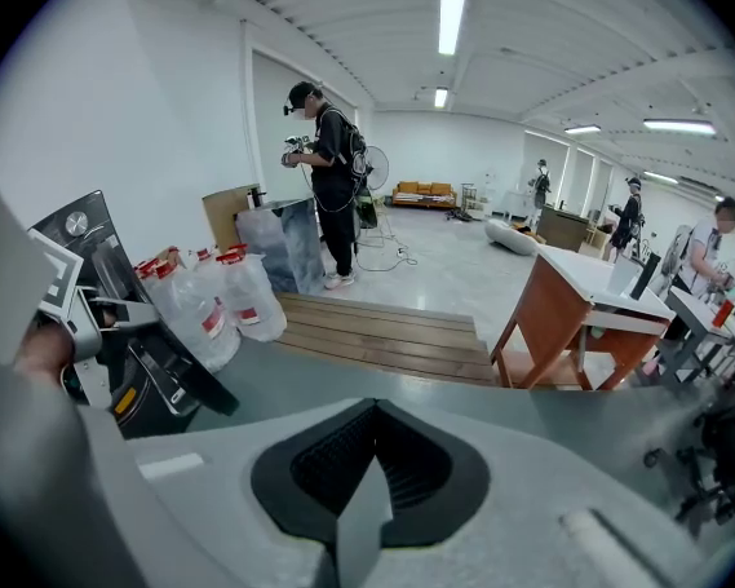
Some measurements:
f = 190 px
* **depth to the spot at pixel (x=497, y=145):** 3.69 m
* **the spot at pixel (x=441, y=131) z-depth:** 3.97 m
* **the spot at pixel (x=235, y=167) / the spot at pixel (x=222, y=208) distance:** 0.40 m
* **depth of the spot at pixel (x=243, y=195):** 1.48 m
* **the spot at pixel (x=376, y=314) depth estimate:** 1.30 m
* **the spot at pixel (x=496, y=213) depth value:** 4.64 m
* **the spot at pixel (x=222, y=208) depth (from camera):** 1.32 m
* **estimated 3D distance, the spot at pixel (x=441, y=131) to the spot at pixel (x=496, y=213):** 2.68 m
